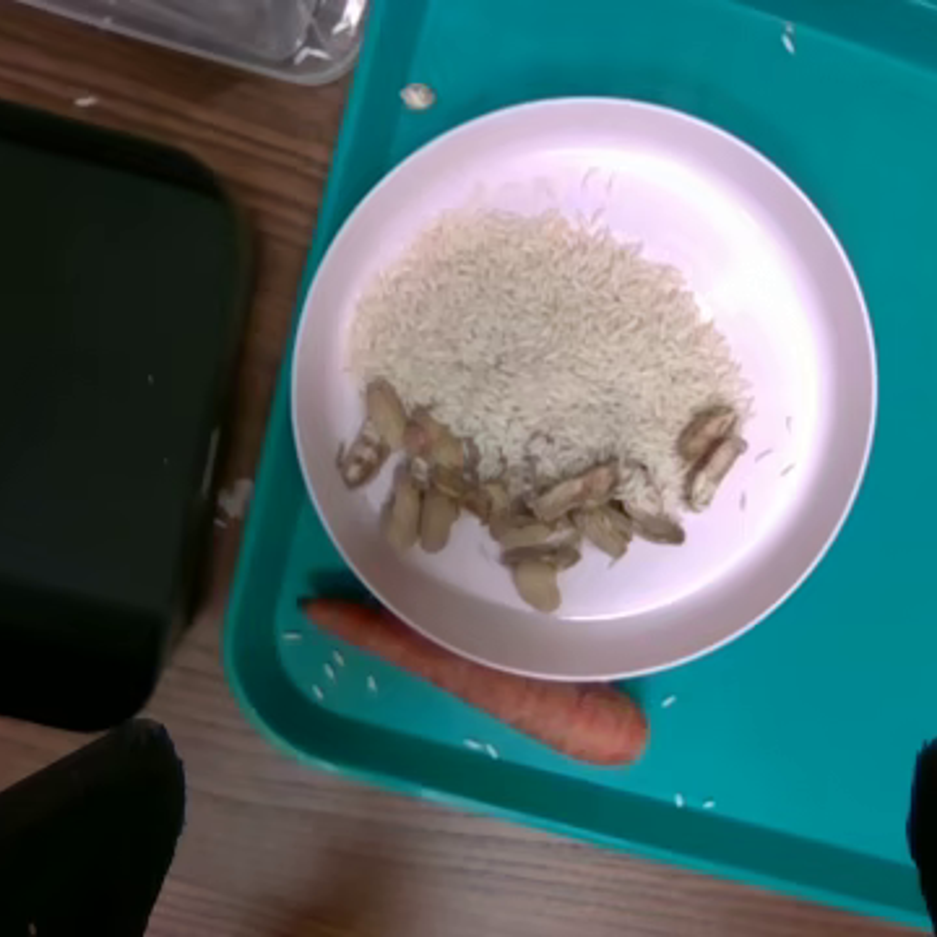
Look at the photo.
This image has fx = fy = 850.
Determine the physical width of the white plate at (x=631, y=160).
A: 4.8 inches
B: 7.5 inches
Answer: B
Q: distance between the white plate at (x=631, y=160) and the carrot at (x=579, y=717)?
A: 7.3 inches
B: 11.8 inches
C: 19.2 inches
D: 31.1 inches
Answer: A
